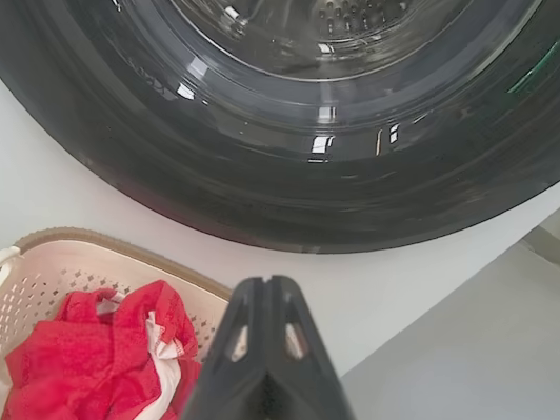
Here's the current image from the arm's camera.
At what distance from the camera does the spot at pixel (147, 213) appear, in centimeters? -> 50.0 cm
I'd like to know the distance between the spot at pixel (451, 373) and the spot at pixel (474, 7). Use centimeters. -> 73.4 cm
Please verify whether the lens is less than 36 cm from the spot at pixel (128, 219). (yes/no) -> no
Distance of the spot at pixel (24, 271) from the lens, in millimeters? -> 471 mm
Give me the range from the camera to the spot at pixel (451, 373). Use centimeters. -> 94.4 cm
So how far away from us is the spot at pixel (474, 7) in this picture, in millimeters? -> 397 mm
